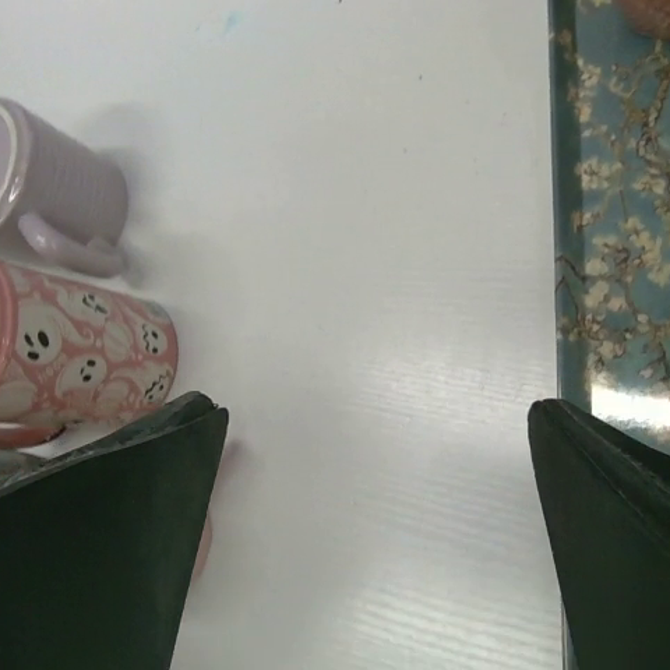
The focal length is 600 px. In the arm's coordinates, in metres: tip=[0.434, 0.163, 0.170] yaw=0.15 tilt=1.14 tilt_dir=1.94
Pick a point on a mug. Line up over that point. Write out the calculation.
Mug: at (21, 191)
Going straight down, the gripper lands at: (515, 435)
Offset right in the image ≈ -0.270 m
Offset up in the image ≈ 0.141 m
Image right, in the arm's axes = (cos(yaw), sin(yaw)) = (cos(0.15), sin(0.15)) = (0.989, 0.149)
Image up, in the arm's axes = (-sin(yaw), cos(yaw)) = (-0.149, 0.989)
Move = offset right × image right + offset up × image up = -0.270 × (0.989, 0.149) + 0.141 × (-0.149, 0.989) = (-0.288, 0.099) m
Goal = tip + move = (0.434, 0.163) + (-0.288, 0.099) = (0.146, 0.262) m
Distance to move = √((-0.288)² + 0.099²) = 0.305 m
Lined up already (within 0.02 m)? 0.305 ≥ 0.02, so no
